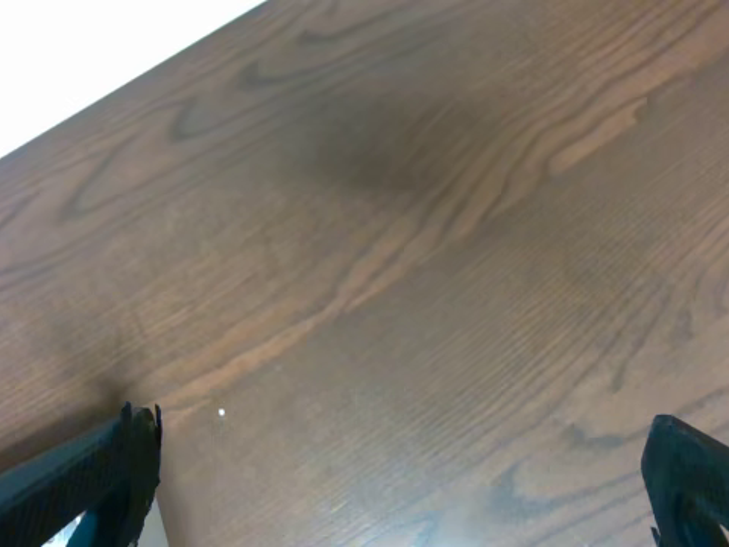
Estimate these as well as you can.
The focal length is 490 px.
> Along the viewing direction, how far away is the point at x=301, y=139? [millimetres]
approx. 495 millimetres
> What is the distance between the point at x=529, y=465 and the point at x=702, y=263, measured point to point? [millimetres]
approx. 226 millimetres
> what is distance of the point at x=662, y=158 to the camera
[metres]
approx. 0.429 metres
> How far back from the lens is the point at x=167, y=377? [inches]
approx. 17.7 inches
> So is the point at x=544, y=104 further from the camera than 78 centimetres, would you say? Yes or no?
no
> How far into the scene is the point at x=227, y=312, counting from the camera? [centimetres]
approx. 45.8 centimetres
